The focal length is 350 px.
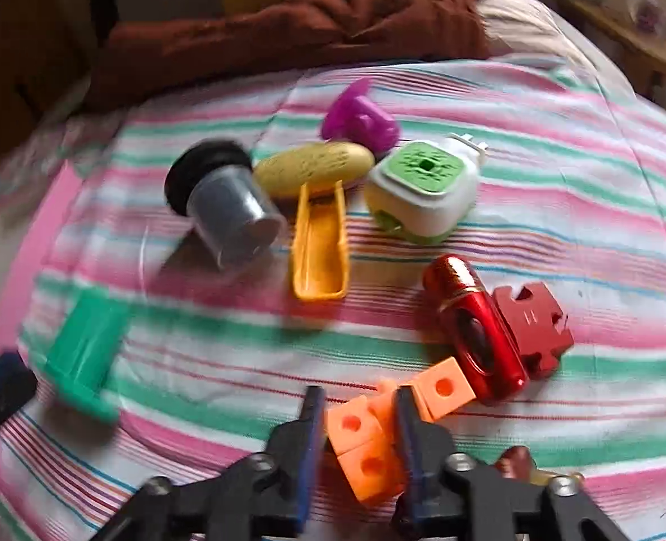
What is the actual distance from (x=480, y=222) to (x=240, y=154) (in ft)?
0.480

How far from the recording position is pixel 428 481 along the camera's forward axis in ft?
0.221

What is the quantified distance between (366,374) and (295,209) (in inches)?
4.37

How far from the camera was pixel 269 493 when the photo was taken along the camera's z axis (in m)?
0.067

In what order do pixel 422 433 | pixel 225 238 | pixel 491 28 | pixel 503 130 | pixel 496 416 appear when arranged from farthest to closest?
pixel 491 28 > pixel 503 130 > pixel 225 238 > pixel 496 416 > pixel 422 433

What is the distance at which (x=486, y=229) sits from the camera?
18.7 centimetres

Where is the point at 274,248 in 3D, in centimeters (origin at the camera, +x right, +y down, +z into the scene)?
(-3.4, -1.3, 19.7)

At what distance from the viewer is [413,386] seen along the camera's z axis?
122 millimetres

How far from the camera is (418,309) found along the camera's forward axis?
165mm

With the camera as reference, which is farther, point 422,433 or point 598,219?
point 598,219

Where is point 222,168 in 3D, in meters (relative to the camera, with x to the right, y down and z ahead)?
(-0.061, -0.057, 0.176)

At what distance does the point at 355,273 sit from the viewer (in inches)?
7.17

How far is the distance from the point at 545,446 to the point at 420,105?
26.2 cm

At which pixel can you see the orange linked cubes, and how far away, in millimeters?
(368, 452), 104 millimeters

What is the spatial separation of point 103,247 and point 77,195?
0.354 feet

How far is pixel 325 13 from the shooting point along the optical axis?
0.301 m

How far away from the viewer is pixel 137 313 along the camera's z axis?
183 millimetres

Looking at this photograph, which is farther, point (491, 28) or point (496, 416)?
point (491, 28)
